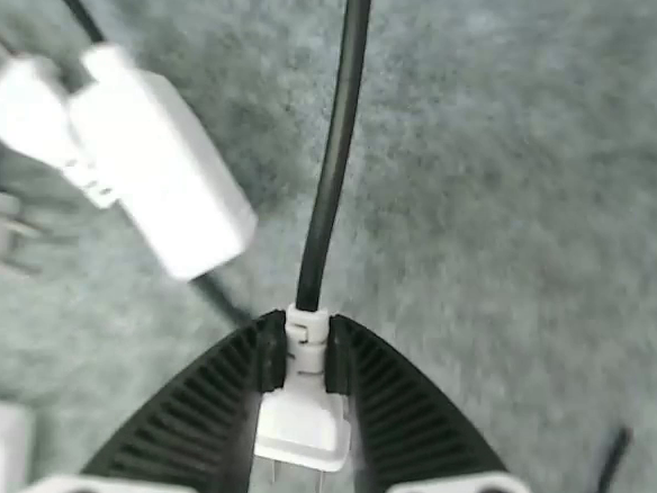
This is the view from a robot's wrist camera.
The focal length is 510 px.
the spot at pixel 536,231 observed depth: 15.7 centimetres
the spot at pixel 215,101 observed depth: 14.4 centimetres
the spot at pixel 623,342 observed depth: 17.0 centimetres
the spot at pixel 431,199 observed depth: 15.4 centimetres
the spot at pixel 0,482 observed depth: 17.2 centimetres
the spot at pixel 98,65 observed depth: 11.9 centimetres
